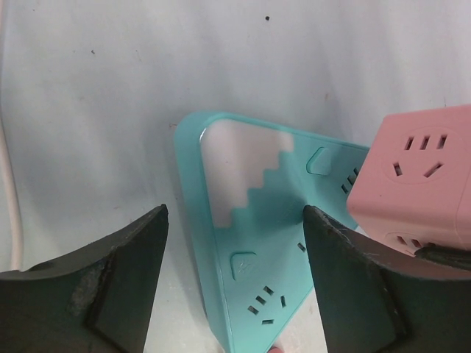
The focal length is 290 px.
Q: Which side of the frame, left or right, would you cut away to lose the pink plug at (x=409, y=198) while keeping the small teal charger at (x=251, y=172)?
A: right
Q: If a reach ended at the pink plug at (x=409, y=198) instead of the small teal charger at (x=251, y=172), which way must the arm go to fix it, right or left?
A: left
